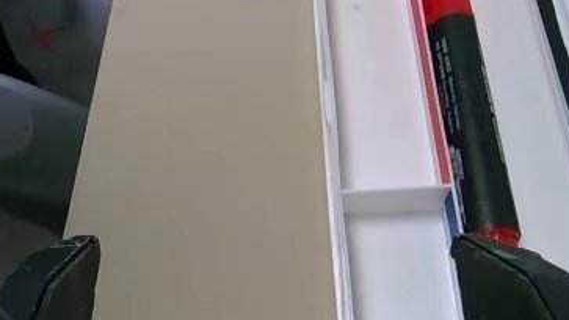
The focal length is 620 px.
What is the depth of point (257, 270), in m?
0.212
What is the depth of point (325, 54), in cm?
23.3
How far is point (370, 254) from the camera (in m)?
0.206
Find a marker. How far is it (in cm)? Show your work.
Position in the image: (483, 192)
Edges: (441, 110), (491, 100)
Span in pixels = sqrt((491 - 441)^2 + (110 - 100)^2) = 51 px
Actual span ≈ 1.7 cm
Distance = focal length * actual span / span in pixels = 620 * 1.7 / 51 = 20.7 cm
